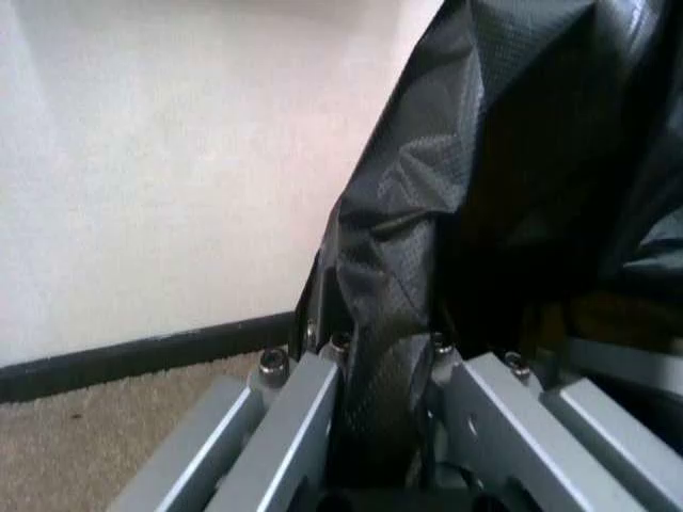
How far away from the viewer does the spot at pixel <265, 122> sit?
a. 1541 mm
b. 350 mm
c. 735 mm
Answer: b
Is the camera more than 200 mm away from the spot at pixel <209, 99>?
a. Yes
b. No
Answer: a
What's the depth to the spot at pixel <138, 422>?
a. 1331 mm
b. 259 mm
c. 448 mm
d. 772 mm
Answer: c
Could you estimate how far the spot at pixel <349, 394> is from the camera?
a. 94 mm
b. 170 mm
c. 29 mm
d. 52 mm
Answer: a
